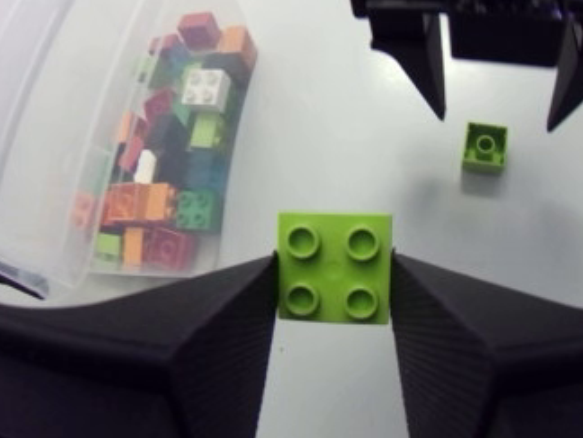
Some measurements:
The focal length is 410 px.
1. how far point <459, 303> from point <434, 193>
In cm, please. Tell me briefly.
roughly 23.8 centimeters
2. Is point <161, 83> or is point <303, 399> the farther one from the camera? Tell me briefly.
Point <303, 399> is further.
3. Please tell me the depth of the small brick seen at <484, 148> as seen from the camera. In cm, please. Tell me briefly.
The depth is 27.3 centimeters.
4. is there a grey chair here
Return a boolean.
False
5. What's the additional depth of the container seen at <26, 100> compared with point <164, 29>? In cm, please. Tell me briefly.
The container seen at <26, 100> is 6.3 centimeters farther back.
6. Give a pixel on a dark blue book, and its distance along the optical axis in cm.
I can't answer that: there isn't a dark blue book in the photo.
